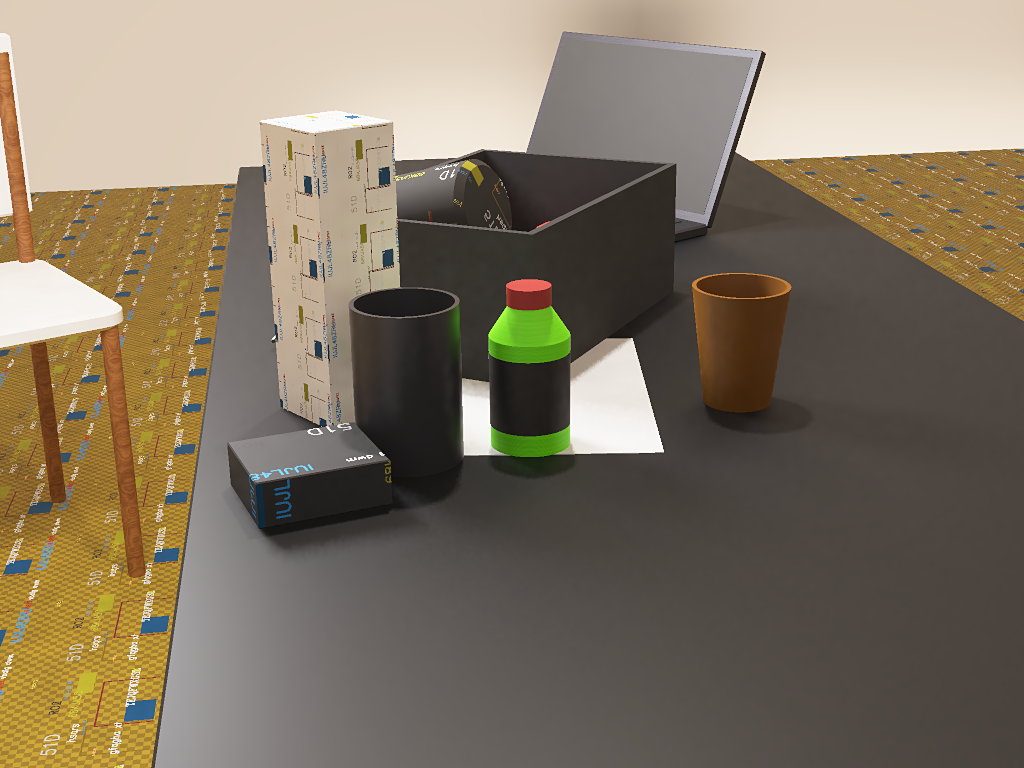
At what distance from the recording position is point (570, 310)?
1124 millimetres

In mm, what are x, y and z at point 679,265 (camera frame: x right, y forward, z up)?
(167, 1425, 118)

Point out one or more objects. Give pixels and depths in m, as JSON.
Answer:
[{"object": "box", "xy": [326, 248], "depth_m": 0.962}, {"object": "bottle", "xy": [529, 374], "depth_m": 0.936}]

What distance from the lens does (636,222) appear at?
122.6 cm

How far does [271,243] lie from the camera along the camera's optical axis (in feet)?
3.310

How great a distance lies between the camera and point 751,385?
1022 mm

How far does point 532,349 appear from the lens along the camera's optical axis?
0.930 meters

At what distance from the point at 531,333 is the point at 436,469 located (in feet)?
0.355

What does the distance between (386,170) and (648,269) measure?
35.9cm

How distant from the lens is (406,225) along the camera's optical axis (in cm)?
109.0

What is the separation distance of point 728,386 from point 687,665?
35.8 centimetres

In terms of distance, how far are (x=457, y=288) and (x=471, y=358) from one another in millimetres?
56

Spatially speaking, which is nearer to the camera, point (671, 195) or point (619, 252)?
point (619, 252)

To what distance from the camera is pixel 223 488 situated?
0.915m

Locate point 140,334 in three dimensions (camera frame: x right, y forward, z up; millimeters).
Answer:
(-949, 3645, 126)

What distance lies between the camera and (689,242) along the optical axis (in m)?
1.514

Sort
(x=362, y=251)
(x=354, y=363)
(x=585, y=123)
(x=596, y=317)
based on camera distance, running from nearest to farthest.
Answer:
(x=354, y=363) → (x=362, y=251) → (x=596, y=317) → (x=585, y=123)

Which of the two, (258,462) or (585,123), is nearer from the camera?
(258,462)
